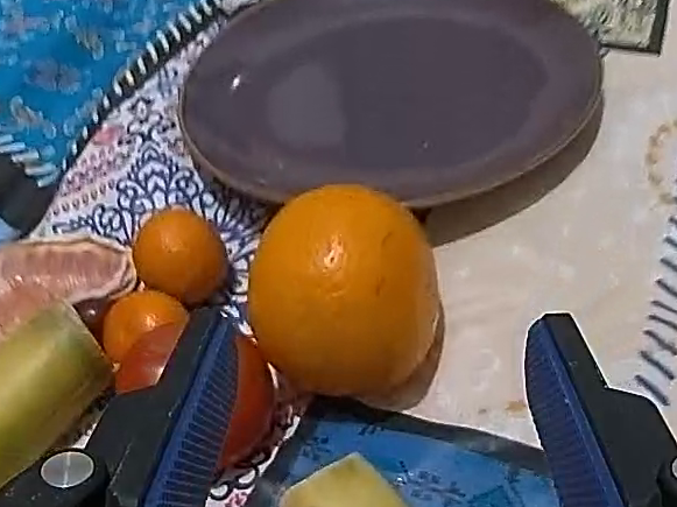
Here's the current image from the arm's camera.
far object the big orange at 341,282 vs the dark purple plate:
the dark purple plate
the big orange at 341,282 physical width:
57 millimetres
